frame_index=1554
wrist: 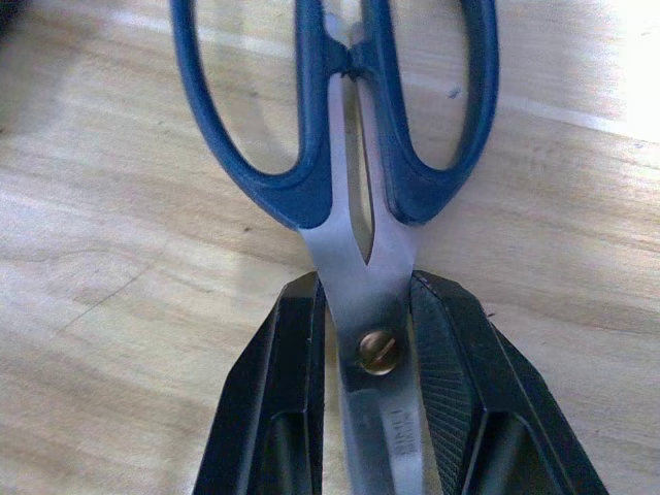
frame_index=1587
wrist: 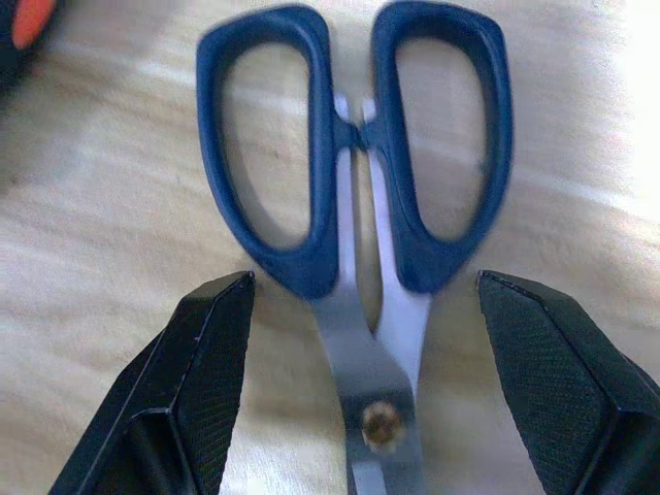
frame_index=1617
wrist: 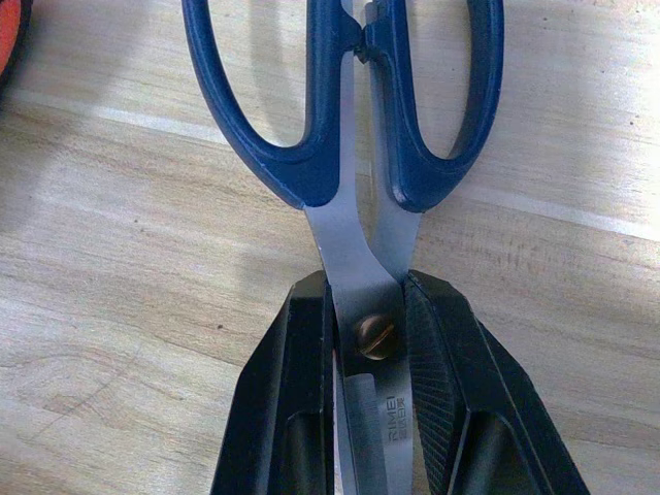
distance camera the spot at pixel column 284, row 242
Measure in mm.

115 mm

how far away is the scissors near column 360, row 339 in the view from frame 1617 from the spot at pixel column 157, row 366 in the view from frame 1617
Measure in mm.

60 mm

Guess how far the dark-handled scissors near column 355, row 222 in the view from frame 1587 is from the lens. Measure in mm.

107 mm

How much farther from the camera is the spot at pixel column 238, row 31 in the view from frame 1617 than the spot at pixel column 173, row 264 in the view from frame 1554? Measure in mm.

20 mm

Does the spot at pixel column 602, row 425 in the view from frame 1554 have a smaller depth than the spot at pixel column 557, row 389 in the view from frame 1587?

No

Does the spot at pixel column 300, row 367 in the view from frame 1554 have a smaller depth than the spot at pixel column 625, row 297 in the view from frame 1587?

Yes

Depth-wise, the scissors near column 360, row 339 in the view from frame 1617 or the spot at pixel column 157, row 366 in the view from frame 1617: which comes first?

The scissors near column 360, row 339 in the view from frame 1617

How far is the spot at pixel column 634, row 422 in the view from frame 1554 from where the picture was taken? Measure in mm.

103 mm

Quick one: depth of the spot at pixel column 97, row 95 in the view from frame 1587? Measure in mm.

117 mm

